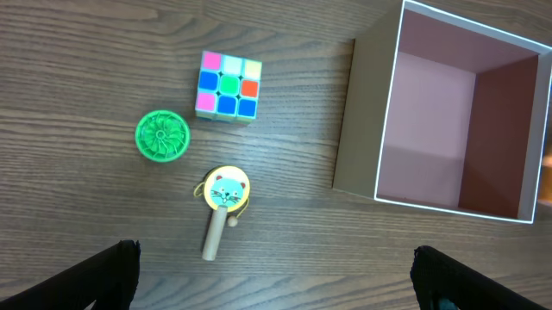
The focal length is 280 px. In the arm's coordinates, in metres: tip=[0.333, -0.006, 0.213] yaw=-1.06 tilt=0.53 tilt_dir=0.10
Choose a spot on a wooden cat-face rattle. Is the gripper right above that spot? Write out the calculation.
Wooden cat-face rattle: pixel (227, 188)
Going straight down, the gripper lands at: (231, 191)
Offset right in the image ≈ -0.005 m
Offset up in the image ≈ 0.004 m
Image right, in the arm's axes = (cos(yaw), sin(yaw)) = (cos(-1.06), sin(-1.06)) = (0.489, -0.872)
Image up, in the arm's axes = (-sin(yaw), cos(yaw)) = (0.872, 0.489)
Move = offset right × image right + offset up × image up = -0.005 × (0.489, -0.872) + 0.004 × (0.872, 0.489) = (0.001, 0.006) m
Goal = tip + move = (0.333, -0.006) + (0.001, 0.006) = (0.334, 0.000) m
Distance to move = √(0.001² + 0.006²) = 0.006 m
Lined up (within 0.02 m)? 0.006 < 0.02, so yes
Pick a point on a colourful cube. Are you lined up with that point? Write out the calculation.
Colourful cube: pixel (228, 84)
Going straight down, the gripper lands at: (231, 191)
Offset right in the image ≈ -0.007 m
Offset up in the image ≈ 0.102 m
Image right, in the arm's axes = (cos(yaw), sin(yaw)) = (cos(-1.06), sin(-1.06)) = (0.489, -0.872)
Image up, in the arm's axes = (-sin(yaw), cos(yaw)) = (0.872, 0.489)
Move = offset right × image right + offset up × image up = -0.007 × (0.489, -0.872) + 0.102 × (0.872, 0.489) = (0.086, 0.056) m
Goal = tip + move = (0.333, -0.006) + (0.086, 0.056) = (0.419, 0.050) m
Distance to move = √(0.086² + 0.056²) = 0.103 m
Lined up (within 0.02 m)? 0.103 ≥ 0.02, so no
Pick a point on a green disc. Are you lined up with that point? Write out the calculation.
Green disc: pixel (161, 128)
Going straight down, the gripper lands at: (231, 191)
Offset right in the image ≈ -0.070 m
Offset up in the image ≈ 0.063 m
Image right, in the arm's axes = (cos(yaw), sin(yaw)) = (cos(-1.06), sin(-1.06)) = (0.489, -0.872)
Image up, in the arm's axes = (-sin(yaw), cos(yaw)) = (0.872, 0.489)
Move = offset right × image right + offset up × image up = -0.070 × (0.489, -0.872) + 0.063 × (0.872, 0.489) = (0.021, 0.092) m
Goal = tip + move = (0.333, -0.006) + (0.021, 0.092) = (0.354, 0.086) m
Distance to move = √(0.021² + 0.092²) = 0.094 m
Lined up (within 0.02 m)? 0.094 ≥ 0.02, so no
